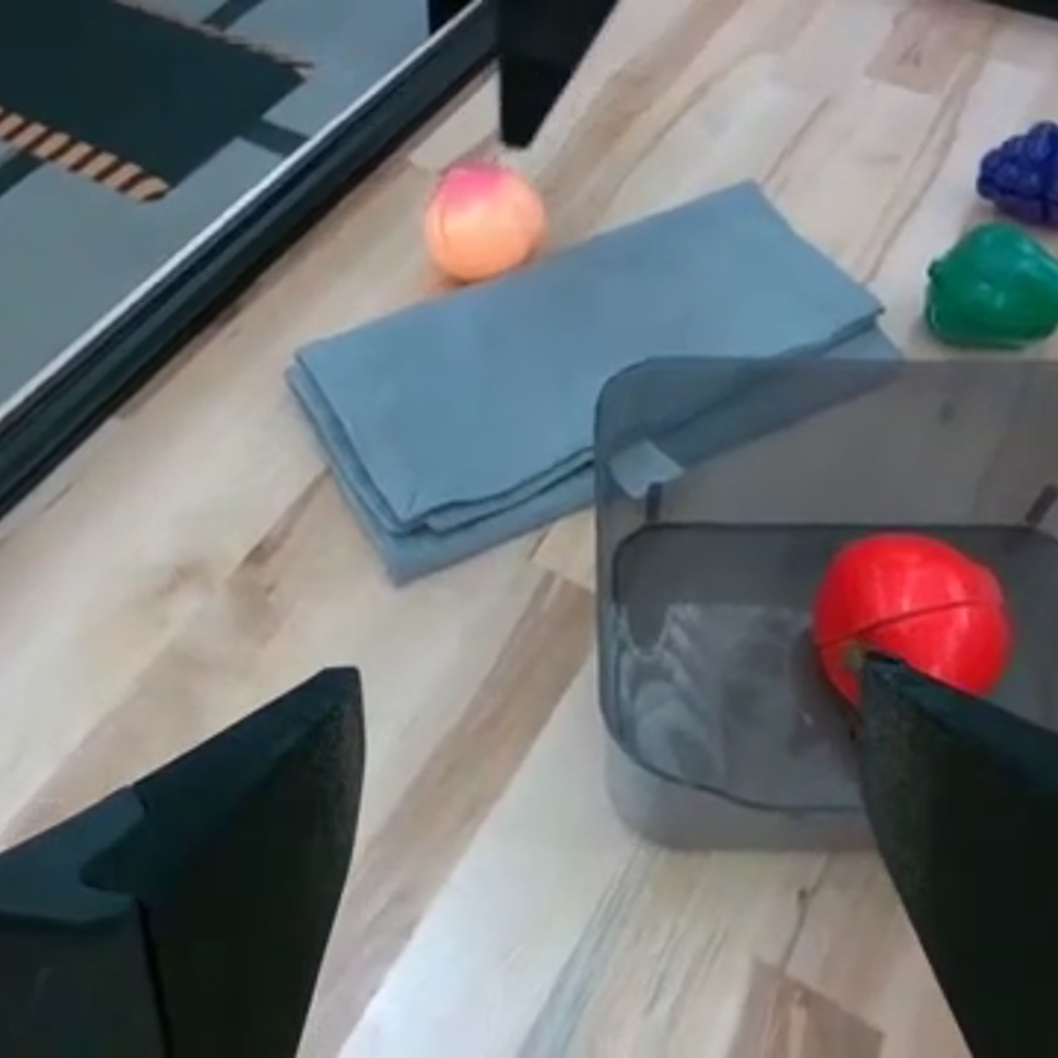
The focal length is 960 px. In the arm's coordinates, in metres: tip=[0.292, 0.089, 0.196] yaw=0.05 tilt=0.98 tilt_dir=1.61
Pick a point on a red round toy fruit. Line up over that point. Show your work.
Red round toy fruit: pixel (906, 603)
Where the gripper would land: (543, 1023)
Error right in the image ≈ 0.109 m
Error up in the image ≈ 0.106 m
Image right, in the arm's axes = (cos(yaw), sin(yaw)) = (cos(0.05), sin(0.05)) = (0.999, 0.050)
Image up, in the arm's axes = (-sin(yaw), cos(yaw)) = (-0.050, 0.999)
Move = error right × image right + error up × image up = 0.109 × (0.999, 0.050) + 0.106 × (-0.050, 0.999) = (0.104, 0.111) m
New position = tip + move = (0.292, 0.089) + (0.104, 0.111) = (0.396, 0.200) m
Distance to move = √(0.104² + 0.111²) = 0.152 m
Lined up before the move (within 0.02 m)? 0.152 ≥ 0.02, so no
